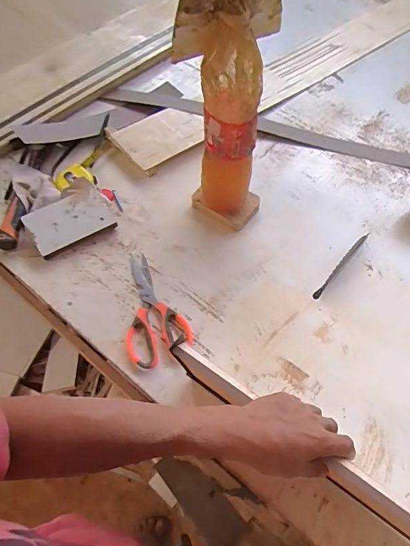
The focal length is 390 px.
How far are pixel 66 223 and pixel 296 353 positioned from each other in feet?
1.425

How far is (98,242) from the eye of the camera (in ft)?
2.286

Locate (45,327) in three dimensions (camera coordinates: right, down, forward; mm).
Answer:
(-551, 195, 1378)

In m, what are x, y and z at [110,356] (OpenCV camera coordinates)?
(-0.143, 0.128, 0.593)

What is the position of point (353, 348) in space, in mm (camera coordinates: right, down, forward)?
(229, 117, 580)

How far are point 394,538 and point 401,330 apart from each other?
295mm

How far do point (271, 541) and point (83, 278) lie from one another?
0.911m

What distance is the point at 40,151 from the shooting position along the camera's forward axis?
794mm

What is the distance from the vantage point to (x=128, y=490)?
3.752ft

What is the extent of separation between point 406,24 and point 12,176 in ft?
3.502

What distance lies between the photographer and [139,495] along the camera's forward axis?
114.0cm

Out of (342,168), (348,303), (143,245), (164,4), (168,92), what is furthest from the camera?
(164,4)

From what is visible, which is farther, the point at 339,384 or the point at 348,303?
the point at 348,303

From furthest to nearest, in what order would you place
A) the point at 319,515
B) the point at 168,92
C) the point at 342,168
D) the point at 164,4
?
the point at 164,4
the point at 168,92
the point at 342,168
the point at 319,515

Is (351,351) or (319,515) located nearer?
(319,515)

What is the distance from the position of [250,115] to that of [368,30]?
73.1 centimetres

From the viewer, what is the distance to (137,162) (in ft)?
2.534

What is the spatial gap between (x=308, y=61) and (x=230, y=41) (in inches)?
23.74

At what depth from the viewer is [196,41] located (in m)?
0.519

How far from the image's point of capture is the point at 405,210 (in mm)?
733

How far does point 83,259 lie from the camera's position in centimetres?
67.7

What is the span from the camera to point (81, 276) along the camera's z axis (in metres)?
0.657
